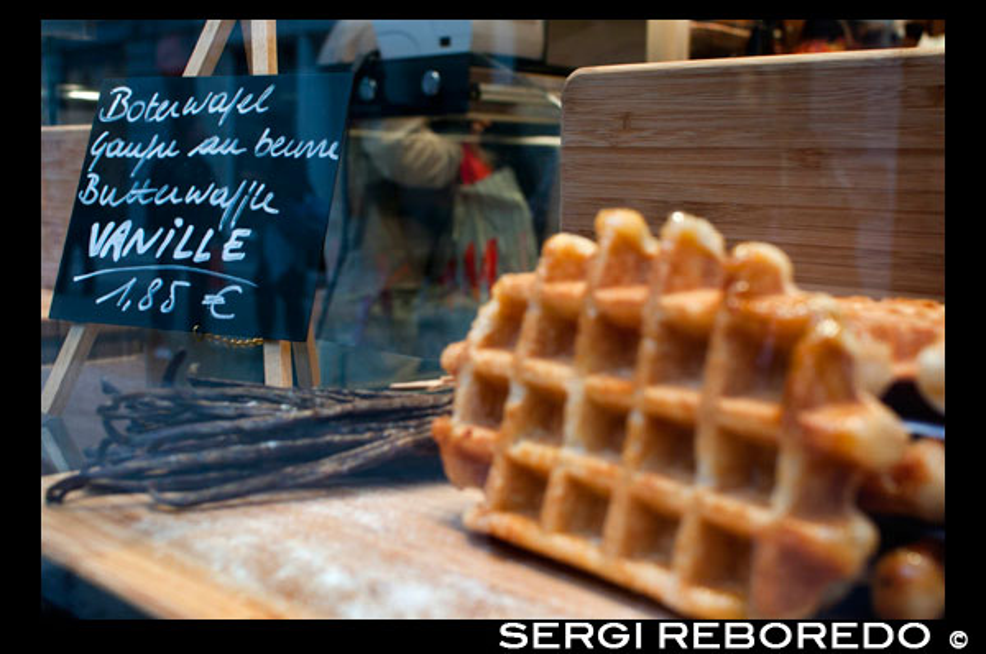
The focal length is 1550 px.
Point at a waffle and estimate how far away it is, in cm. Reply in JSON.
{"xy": [672, 421], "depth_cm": 49.6}
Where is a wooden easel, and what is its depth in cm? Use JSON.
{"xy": [271, 349], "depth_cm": 71.5}
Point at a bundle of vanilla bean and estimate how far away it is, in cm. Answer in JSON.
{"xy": [247, 439], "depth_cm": 60.7}
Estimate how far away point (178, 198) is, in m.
0.718
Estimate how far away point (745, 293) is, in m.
0.474
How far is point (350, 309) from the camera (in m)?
0.914
